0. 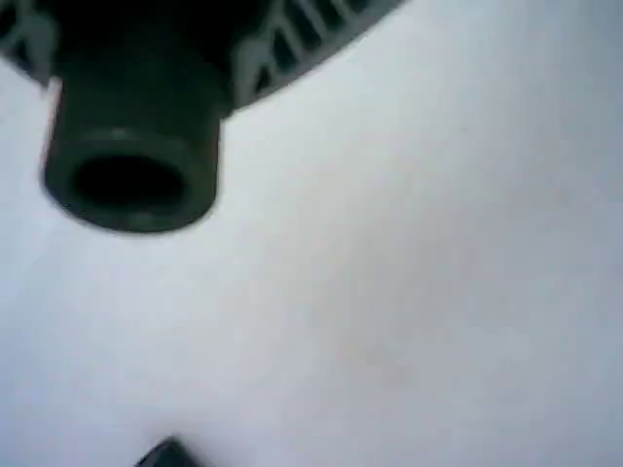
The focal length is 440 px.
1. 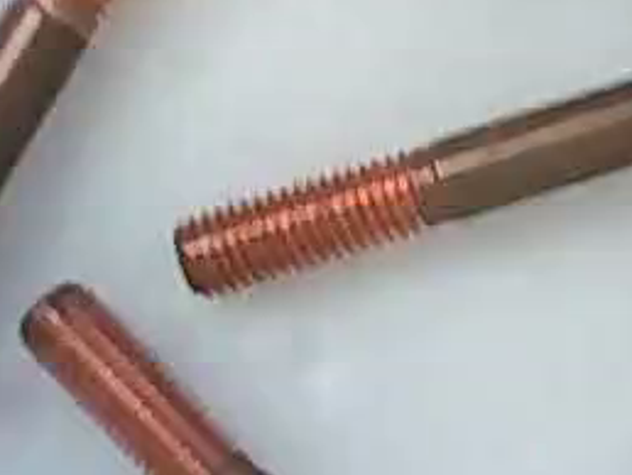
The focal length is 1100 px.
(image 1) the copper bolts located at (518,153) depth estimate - 252 millimeters
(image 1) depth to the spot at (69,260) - 285 millimeters
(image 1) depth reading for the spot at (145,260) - 284 millimeters
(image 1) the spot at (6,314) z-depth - 286 millimeters
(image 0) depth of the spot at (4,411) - 223 millimeters
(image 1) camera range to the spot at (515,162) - 253 millimeters
